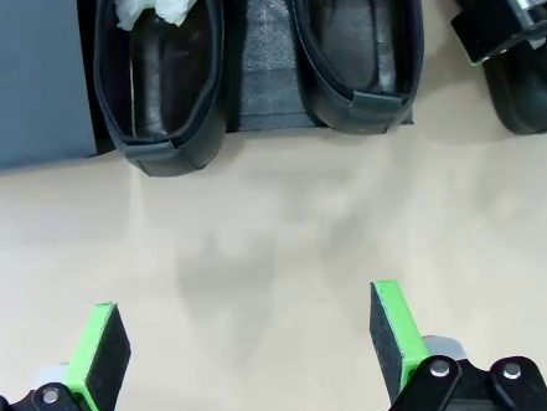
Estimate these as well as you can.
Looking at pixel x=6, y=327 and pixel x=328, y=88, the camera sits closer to pixel x=328, y=88.
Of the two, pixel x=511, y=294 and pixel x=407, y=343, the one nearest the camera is pixel x=407, y=343.
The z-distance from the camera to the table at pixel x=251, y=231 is 365 millimetres.
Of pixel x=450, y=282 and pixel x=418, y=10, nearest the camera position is pixel x=418, y=10.
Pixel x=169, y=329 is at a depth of 367 millimetres.
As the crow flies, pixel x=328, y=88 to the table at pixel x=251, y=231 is 174 millimetres.
